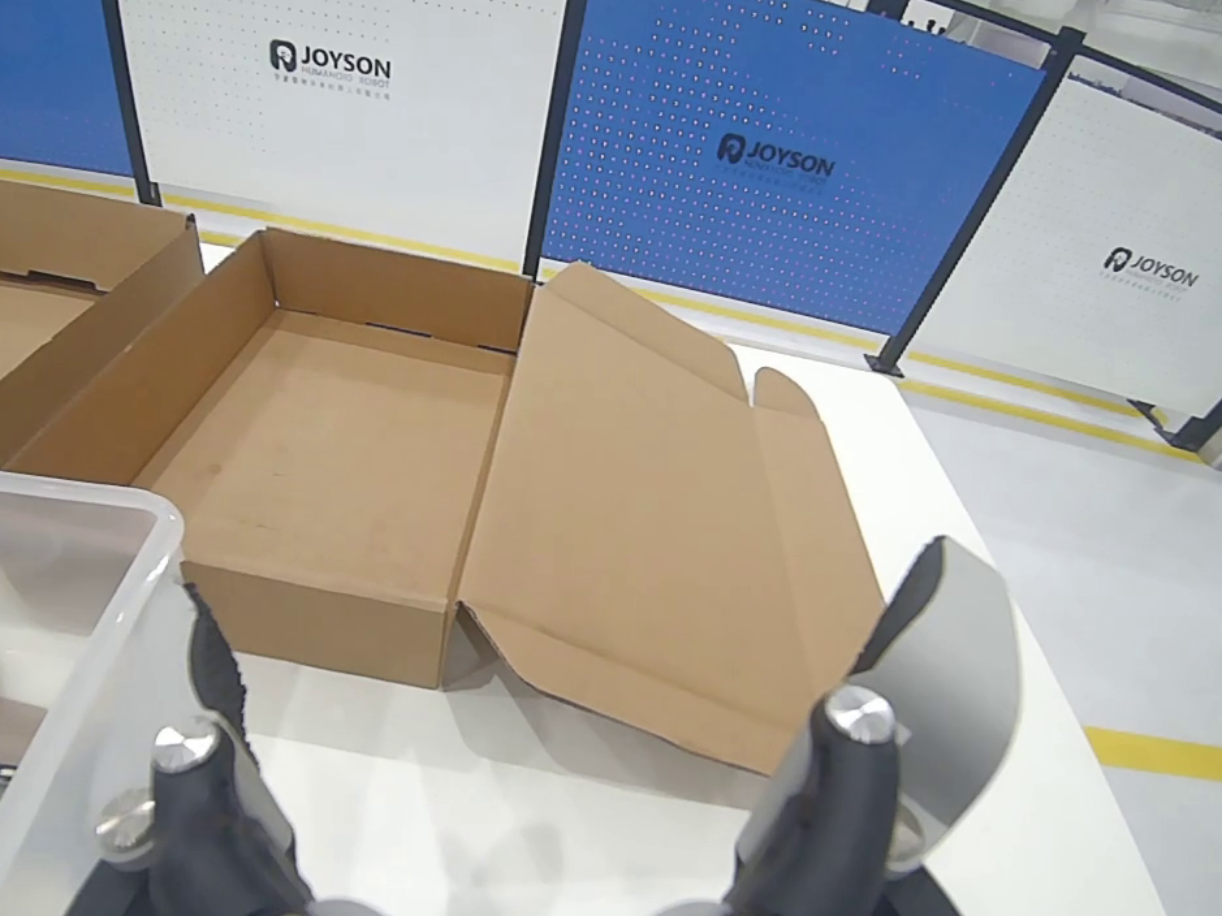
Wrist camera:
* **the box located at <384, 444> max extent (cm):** 48.4
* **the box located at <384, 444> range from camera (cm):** 41.7
